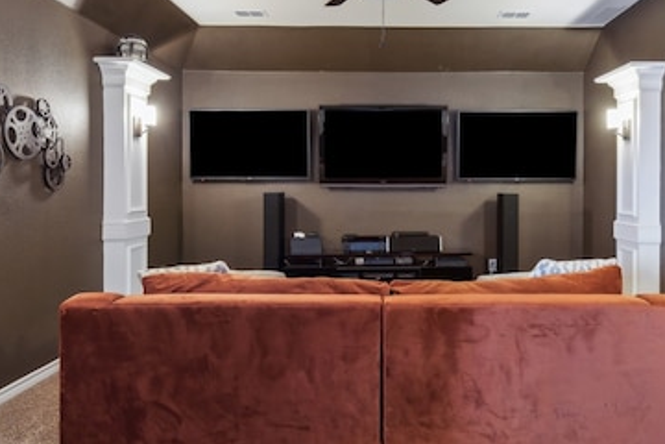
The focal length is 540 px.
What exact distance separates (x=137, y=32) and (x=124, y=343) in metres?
3.25

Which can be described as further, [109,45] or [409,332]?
[109,45]

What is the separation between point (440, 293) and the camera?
2162mm

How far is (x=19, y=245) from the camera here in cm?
338

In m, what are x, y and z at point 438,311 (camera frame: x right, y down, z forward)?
(0.41, 0.34, 2.06)

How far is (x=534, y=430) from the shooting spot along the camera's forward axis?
6.87ft

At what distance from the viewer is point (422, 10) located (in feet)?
14.5

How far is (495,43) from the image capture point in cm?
507

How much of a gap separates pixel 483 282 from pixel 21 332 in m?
2.76

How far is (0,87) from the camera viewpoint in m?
3.12

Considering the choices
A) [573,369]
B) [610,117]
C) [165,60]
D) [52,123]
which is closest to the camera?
[573,369]

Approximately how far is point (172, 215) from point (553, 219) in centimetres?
395

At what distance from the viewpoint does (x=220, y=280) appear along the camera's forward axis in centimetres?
234

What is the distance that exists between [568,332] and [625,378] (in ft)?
0.94

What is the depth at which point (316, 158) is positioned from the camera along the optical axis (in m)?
5.67

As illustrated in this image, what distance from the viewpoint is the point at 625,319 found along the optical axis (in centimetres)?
200

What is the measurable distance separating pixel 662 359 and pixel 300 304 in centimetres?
141

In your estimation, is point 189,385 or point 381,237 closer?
point 189,385

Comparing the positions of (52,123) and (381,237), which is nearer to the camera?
(52,123)

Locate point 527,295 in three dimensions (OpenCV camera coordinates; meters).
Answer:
(0.79, 0.29, 2.12)

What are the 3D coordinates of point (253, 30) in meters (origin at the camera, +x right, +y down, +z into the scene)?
(-0.74, -1.86, 5.13)

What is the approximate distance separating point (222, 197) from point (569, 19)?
3.88m

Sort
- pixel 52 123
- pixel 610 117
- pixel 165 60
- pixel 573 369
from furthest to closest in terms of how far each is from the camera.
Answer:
pixel 165 60 > pixel 610 117 > pixel 52 123 > pixel 573 369
